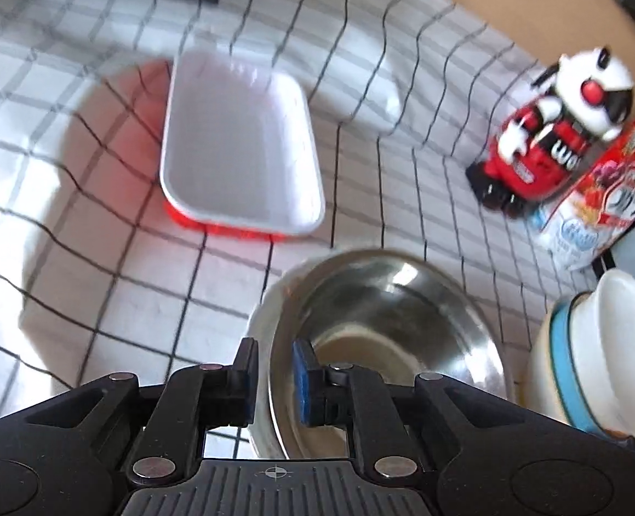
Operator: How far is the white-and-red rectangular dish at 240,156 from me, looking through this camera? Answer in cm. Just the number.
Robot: 32.8
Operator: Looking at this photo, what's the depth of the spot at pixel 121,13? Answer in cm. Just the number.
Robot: 32.6
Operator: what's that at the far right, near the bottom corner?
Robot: a stack of cups or bowls
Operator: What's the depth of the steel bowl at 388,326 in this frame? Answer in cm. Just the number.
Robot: 28.2
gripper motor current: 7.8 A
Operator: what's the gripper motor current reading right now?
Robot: 7.8 A
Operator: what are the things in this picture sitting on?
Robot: they're on a white cloth with a dark grid pattern.
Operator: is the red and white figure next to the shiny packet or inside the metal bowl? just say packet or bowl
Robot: packet
